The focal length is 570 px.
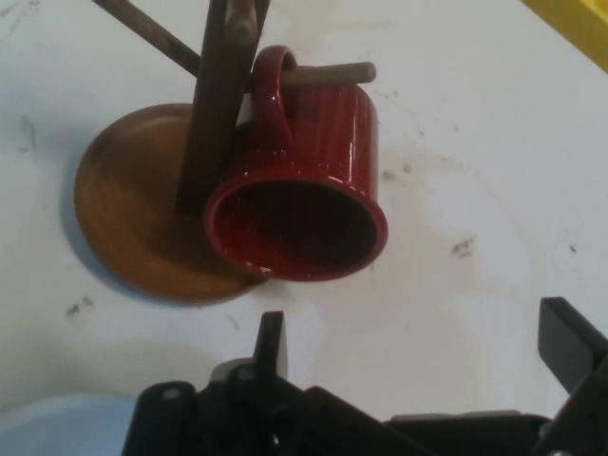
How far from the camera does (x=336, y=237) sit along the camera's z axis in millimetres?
344

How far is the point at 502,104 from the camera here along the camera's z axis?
0.529m

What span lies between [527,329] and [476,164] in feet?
0.466

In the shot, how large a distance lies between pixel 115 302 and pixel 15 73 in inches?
7.07

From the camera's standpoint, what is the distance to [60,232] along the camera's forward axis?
0.359 m

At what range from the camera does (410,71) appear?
51.4 centimetres

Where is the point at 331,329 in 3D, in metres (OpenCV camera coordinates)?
(0.018, 0.068, 0.382)

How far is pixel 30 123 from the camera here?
38.5 centimetres

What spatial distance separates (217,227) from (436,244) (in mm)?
194

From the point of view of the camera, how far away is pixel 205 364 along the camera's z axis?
349 millimetres

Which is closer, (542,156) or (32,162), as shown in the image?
(32,162)

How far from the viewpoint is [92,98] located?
1.338 ft

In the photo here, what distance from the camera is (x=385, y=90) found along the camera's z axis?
0.494 metres

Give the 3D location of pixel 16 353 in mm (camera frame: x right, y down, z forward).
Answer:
(-160, 70, 322)

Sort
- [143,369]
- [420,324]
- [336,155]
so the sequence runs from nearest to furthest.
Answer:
[336,155] → [143,369] → [420,324]

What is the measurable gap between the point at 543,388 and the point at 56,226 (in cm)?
34.5

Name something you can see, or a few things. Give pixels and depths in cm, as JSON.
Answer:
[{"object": "mug", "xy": [319, 176], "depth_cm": 27.2}]

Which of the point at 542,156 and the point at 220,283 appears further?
the point at 542,156
